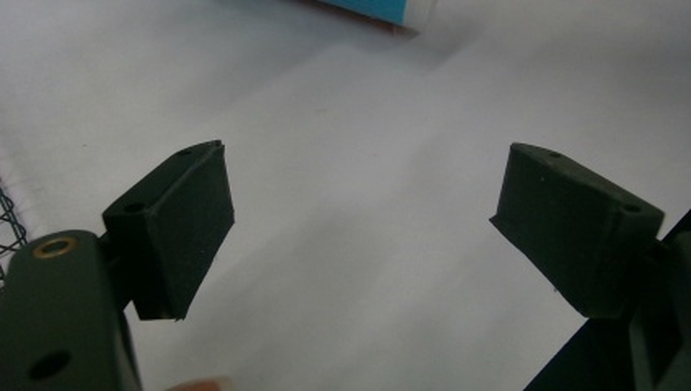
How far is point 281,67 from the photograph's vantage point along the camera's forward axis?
16.3 centimetres

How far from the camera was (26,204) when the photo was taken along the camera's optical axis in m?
0.129

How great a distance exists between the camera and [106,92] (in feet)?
0.495

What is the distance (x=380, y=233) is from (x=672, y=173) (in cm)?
13.8

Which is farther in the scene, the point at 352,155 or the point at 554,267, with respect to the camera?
the point at 352,155

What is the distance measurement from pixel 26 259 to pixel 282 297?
0.247 ft

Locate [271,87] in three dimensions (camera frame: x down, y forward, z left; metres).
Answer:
(-0.049, 0.158, 0.033)

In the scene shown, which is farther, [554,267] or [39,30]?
[39,30]

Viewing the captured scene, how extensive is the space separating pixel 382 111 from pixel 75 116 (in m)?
0.129

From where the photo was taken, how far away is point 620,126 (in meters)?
0.166

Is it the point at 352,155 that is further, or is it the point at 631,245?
the point at 352,155

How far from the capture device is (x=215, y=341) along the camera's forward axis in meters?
0.116

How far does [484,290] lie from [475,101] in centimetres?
8.6

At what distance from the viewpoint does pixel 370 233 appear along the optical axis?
135mm

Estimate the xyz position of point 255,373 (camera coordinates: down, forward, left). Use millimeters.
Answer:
(57, 113, 29)

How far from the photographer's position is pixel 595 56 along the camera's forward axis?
0.182 metres

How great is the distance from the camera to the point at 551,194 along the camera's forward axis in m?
0.083
